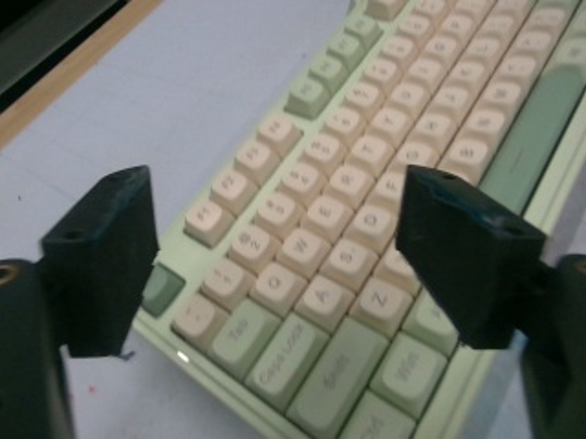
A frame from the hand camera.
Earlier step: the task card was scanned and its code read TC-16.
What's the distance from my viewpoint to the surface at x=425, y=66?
205 mm
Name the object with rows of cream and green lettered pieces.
A computer keyboard
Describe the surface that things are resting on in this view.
A pale grey tabletop
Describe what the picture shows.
A cream and green keyboard lies at an angle on a pale grey surface, with the black fingers of a gripper in front of it.
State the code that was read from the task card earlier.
The task card's code was TC-16.
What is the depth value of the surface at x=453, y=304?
92 mm
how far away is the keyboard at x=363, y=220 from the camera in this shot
166 mm
